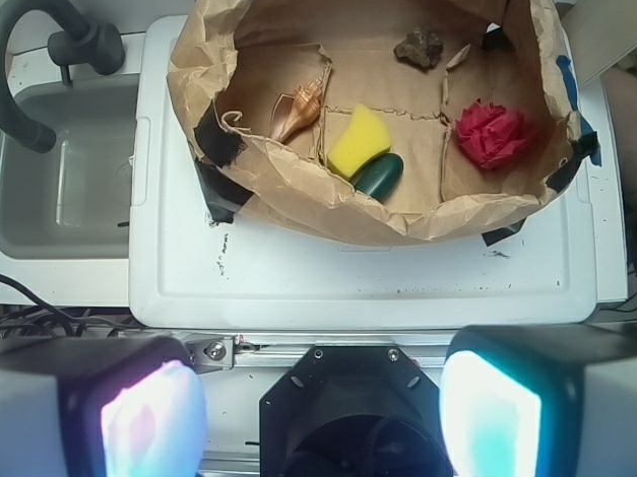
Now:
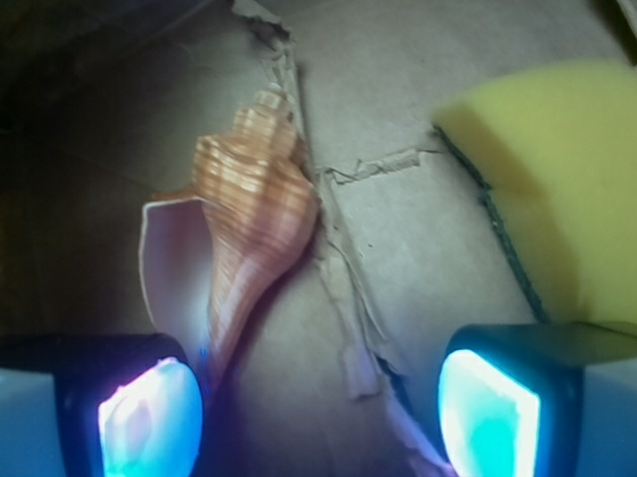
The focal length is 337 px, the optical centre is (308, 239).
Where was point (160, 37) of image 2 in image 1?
[292, 41]
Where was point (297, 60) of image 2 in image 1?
[332, 68]
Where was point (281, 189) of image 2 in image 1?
[312, 103]
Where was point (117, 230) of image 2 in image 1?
[258, 99]
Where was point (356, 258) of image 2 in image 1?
[324, 132]
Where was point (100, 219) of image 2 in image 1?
[253, 93]
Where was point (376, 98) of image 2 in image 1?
[350, 91]
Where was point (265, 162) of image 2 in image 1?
[311, 96]
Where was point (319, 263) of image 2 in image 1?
[314, 128]
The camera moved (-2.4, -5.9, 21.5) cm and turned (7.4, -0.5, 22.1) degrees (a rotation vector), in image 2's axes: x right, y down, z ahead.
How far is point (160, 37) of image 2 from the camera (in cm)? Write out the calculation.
Same point in image 1: (292, 41)
Lens distortion: too large to triangulate
Depth ~ 10.0 cm
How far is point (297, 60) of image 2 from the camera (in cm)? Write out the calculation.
Same point in image 1: (332, 68)
Lens distortion: small
Without the rotation = (332, 68) rotated by (-7.4, 0.5, -22.1) degrees = (279, 121)
Parallax in y = 121 - 60 = 61 px
Pixels from centre = 121 - 239 = -118 px
Depth = (focal length * move down - pixels from centre * move ahead) / parallax = (337 * (-5.9) - (-118) * 21.5) / 61 = (-1988.3 - (-2537)) / 61 = 548.7 / 61 = 9.0 cm
